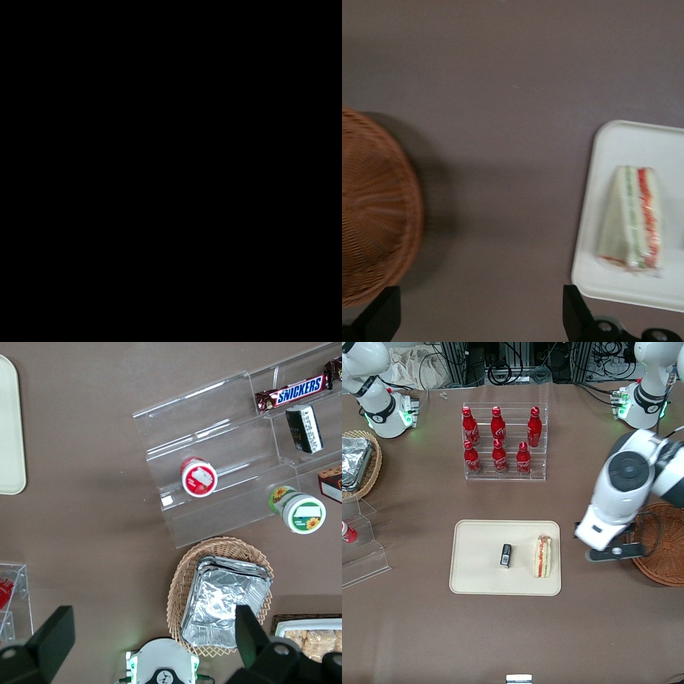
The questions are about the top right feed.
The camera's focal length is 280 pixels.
Operator: Is it the surface at 439,280 or the surface at 578,326 that's farther from the camera? Tell me briefly.
Robot: Farther: the surface at 439,280
Operator: Estimate the distance that separates the surface at 439,280 and the surface at 547,239. In m, please. Answer in a sentence.
Robot: I'd say 0.187 meters.
Operator: What distance is the surface at 547,239 from the camera at, in m? Tell me briefly.
Robot: Depth: 0.428 meters.
